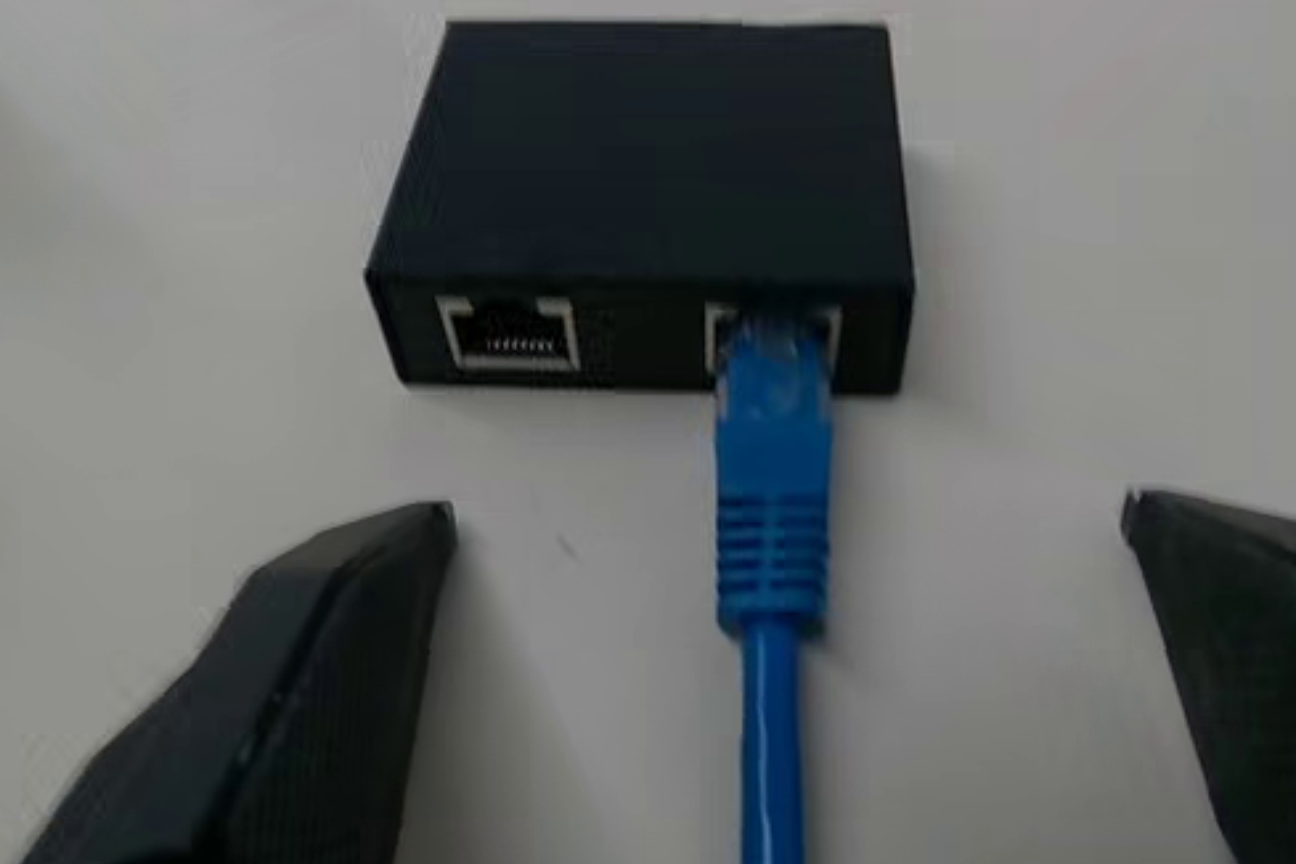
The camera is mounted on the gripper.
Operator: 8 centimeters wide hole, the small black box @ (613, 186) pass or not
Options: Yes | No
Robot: Yes
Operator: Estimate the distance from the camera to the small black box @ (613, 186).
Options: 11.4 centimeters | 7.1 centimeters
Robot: 11.4 centimeters
